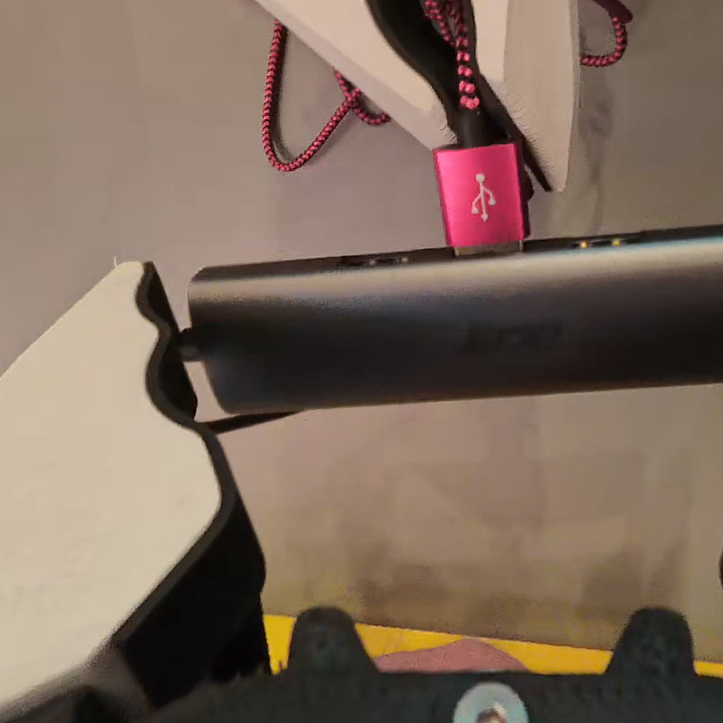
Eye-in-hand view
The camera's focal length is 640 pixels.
In this photo, does the spot at pixel [697, 490] lie less than 60 cm from the point the shot was taken from? True or false?
=> True
Which sits closer to the camera, the spot at pixel [24, 165] or the spot at pixel [95, 510], in this frame?
=> The spot at pixel [95, 510]
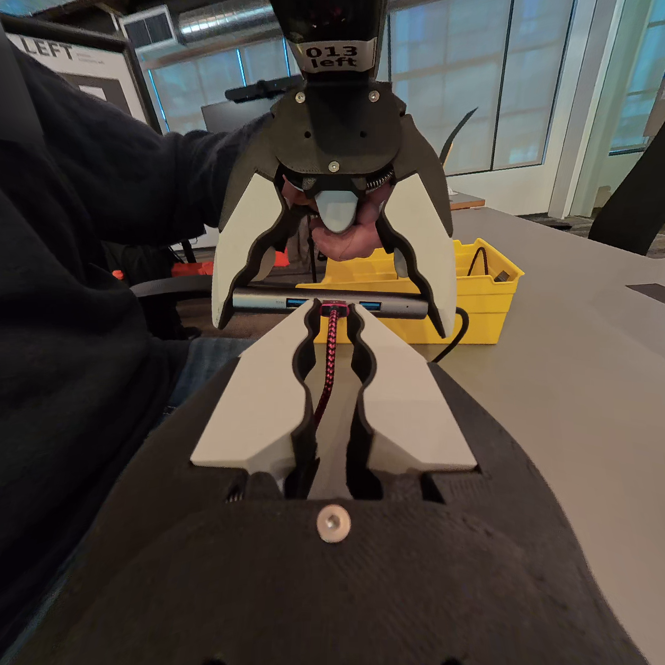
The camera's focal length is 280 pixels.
In this photo, does the spot at pixel [653, 326] lie less than 20 cm from the point the shot was taken from? True or false?
=> False
Which sits closer to the camera, the spot at pixel [362, 346] or the spot at pixel [442, 54], in this frame?
=> The spot at pixel [362, 346]
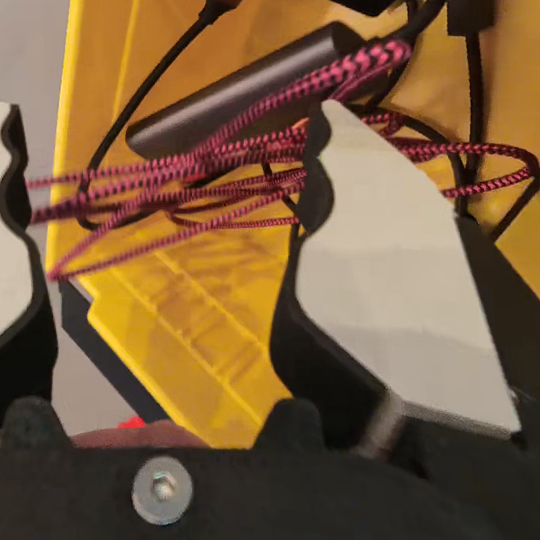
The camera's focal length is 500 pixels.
In this photo, does the spot at pixel [393, 79] lie less than 30 cm from the point the shot was taken from? True or false?
=> True
Which sits closer to the camera, the spot at pixel [61, 57] or the spot at pixel [113, 414], in this frame?
=> The spot at pixel [61, 57]
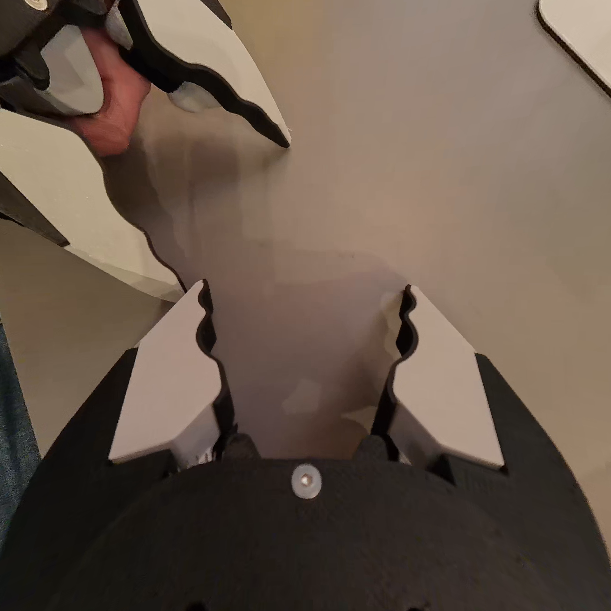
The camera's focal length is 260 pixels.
In this photo, does the spot at pixel [29, 325] lie less than 30 cm from the point the shot was taken from? True or false?
=> True
Which sits closer to the camera, the spot at pixel [162, 283] or the spot at pixel [489, 563], in this frame?
=> The spot at pixel [489, 563]
